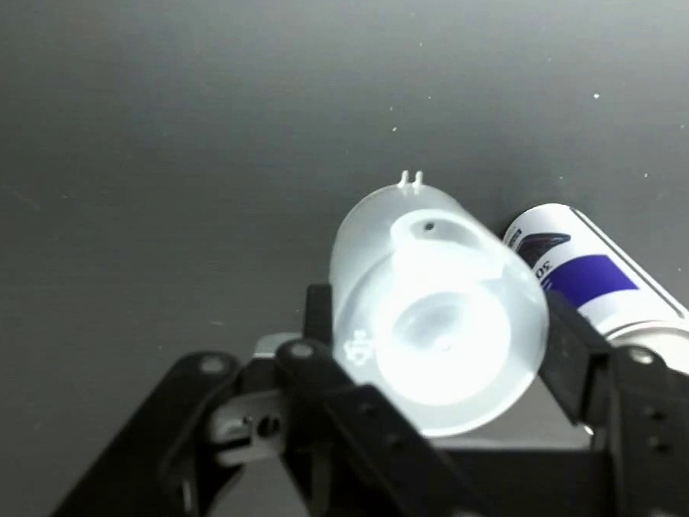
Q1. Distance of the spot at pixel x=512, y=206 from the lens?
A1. Approximately 37.6cm

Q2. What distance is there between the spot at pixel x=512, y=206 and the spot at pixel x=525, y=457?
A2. Approximately 30.0cm

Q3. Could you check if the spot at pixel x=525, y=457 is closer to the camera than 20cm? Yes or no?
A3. Yes

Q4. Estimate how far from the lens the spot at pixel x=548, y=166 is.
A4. Approximately 36.4cm

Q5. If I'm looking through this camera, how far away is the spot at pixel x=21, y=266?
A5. Approximately 42.6cm

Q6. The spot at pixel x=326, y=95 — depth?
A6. Approximately 36.1cm

